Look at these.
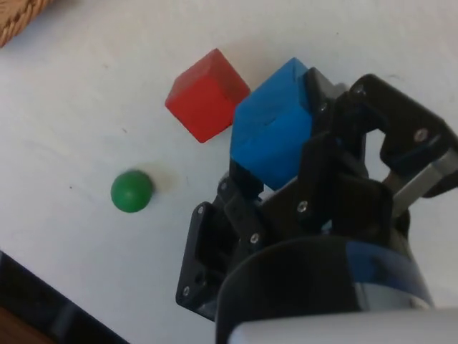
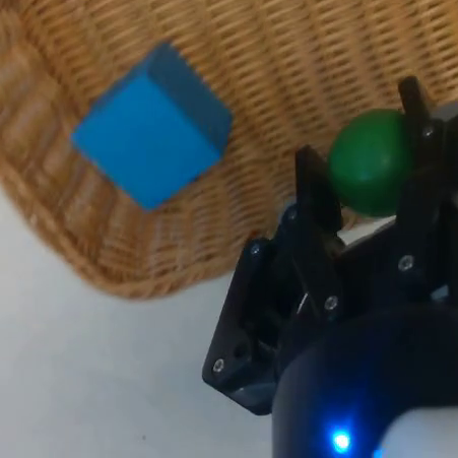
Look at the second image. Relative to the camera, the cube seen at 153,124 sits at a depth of 277 millimeters.
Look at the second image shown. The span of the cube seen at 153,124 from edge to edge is 68 millimeters.
